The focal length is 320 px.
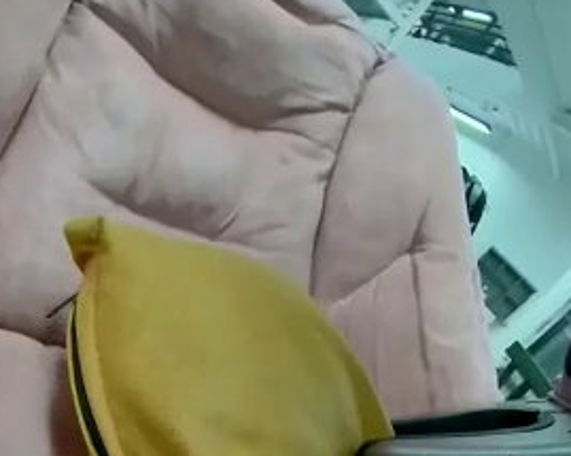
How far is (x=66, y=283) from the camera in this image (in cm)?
21.7

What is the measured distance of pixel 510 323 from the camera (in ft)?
12.122

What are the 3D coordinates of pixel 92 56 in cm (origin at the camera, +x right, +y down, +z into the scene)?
(-16.1, -16.6, 25.9)

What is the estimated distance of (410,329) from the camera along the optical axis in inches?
12.25

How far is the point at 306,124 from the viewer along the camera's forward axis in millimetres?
413

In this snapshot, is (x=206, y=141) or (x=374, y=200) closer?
(x=206, y=141)

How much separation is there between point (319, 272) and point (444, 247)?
15.0 cm

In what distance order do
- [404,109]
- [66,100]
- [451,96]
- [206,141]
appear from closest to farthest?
[66,100] < [206,141] < [404,109] < [451,96]

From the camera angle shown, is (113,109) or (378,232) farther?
(378,232)

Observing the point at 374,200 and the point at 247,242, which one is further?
the point at 374,200

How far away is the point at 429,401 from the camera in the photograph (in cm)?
25.3

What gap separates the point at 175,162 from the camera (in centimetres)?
31.8

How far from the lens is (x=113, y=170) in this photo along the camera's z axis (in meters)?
0.270

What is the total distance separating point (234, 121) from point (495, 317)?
4.571 metres

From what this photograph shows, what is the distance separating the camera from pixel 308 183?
1.345ft

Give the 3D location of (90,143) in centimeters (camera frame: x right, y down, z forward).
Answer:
(-16.1, -8.2, 25.3)

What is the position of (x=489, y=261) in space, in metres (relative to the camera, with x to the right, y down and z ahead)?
(2.763, 0.318, 4.193)

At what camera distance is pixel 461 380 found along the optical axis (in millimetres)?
261

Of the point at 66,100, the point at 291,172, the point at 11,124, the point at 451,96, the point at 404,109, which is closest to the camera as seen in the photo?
the point at 11,124

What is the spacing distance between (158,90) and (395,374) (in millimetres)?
364

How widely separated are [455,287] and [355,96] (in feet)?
0.921

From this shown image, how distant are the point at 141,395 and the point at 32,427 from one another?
0.119m

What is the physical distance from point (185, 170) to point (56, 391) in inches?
9.37
